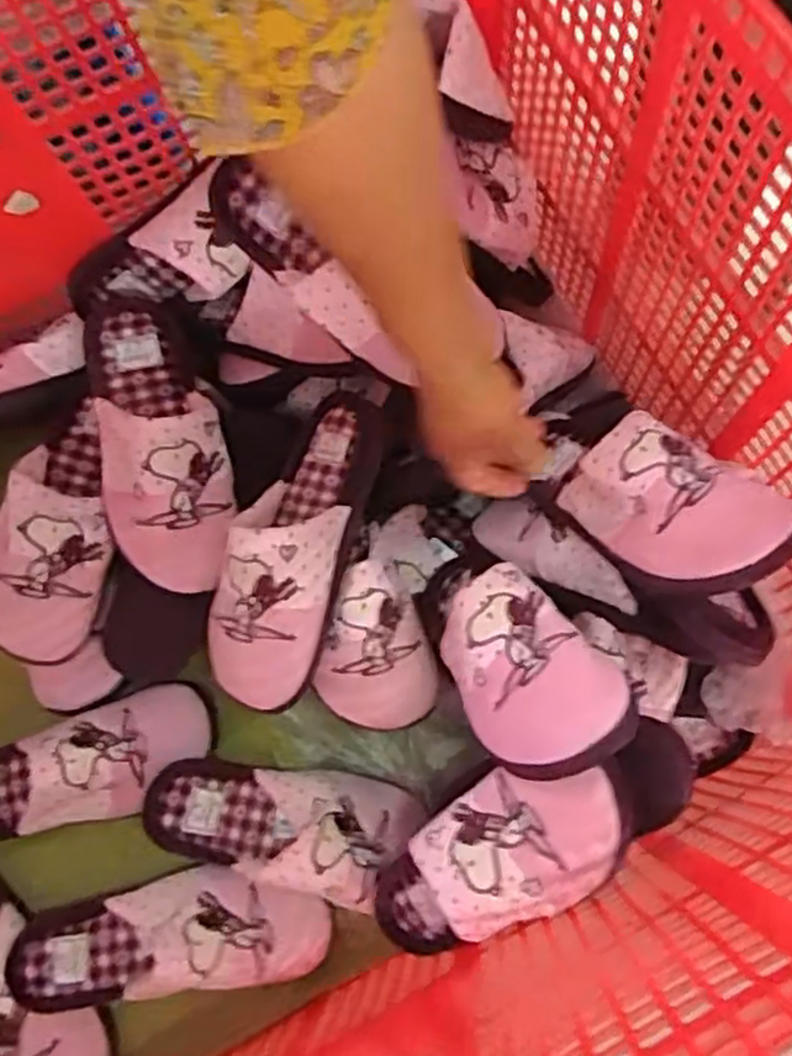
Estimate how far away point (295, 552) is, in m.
0.596
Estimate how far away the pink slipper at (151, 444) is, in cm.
66.6
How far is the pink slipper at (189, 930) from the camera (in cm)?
64.7
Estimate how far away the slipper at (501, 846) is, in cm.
57.7
